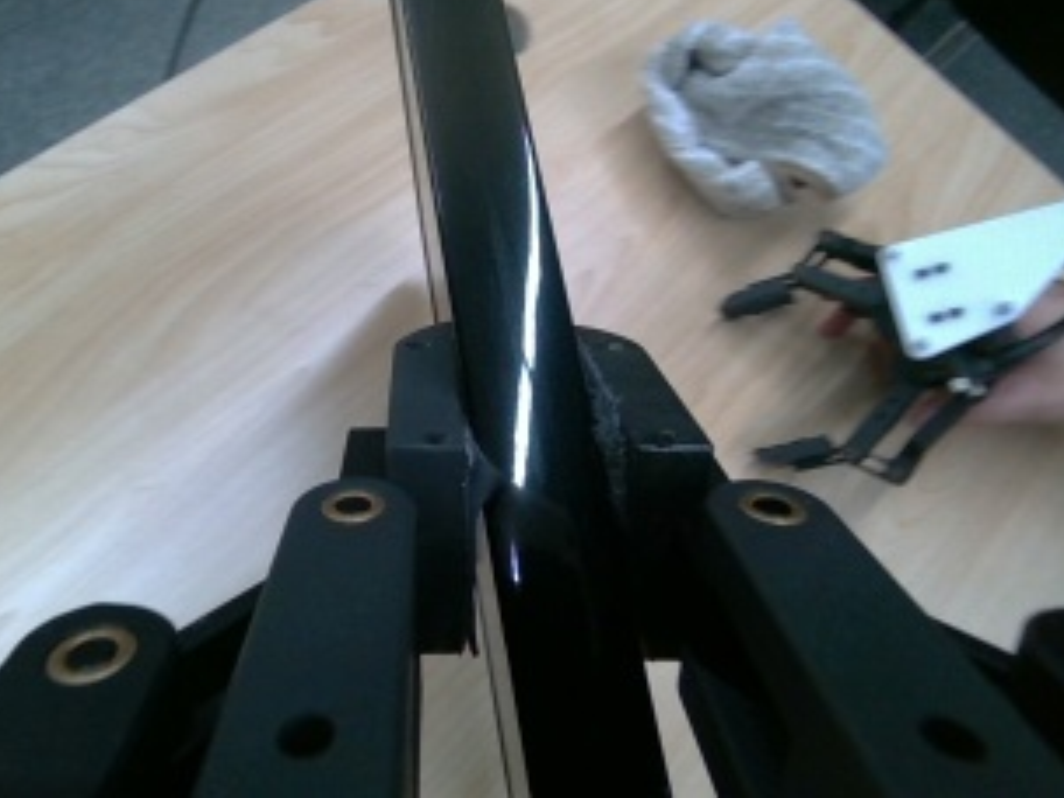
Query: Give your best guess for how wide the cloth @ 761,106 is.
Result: 11.0 centimeters
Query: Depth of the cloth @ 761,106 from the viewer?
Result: 43.2 centimeters
